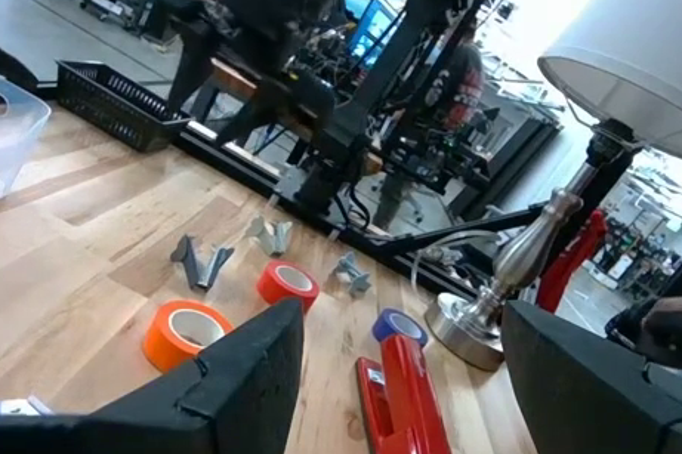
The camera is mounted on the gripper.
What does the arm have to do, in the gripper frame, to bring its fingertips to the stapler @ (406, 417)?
2.4 centimetres right / 20.0 centimetres down / 21.1 centimetres forward

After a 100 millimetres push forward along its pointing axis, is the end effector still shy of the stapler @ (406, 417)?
yes

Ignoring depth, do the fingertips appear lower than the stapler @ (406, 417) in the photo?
no

